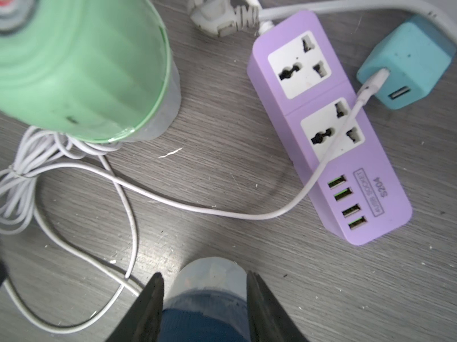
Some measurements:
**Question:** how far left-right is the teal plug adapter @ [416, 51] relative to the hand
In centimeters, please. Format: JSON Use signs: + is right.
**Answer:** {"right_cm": 13.3}

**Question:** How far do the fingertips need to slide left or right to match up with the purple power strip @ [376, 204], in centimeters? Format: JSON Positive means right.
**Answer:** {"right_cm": 11.5}

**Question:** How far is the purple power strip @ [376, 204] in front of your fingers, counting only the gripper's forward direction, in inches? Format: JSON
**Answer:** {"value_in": 1.9}

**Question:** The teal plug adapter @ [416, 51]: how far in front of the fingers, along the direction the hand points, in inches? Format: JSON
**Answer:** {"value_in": 3.2}

